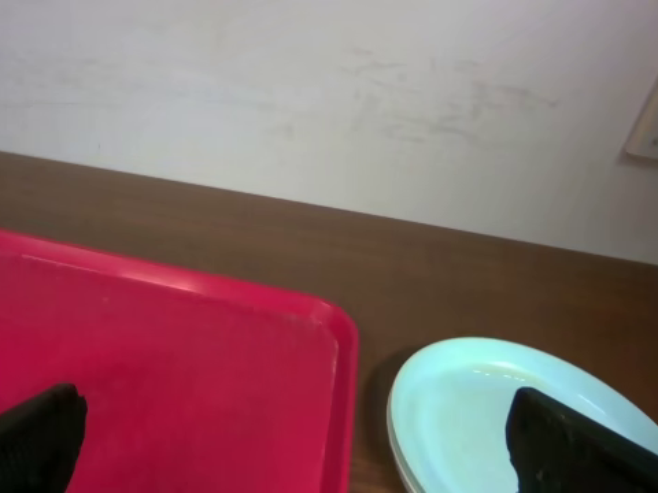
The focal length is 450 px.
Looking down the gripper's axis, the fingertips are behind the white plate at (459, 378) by 202 mm.
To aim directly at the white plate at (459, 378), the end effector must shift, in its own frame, down.
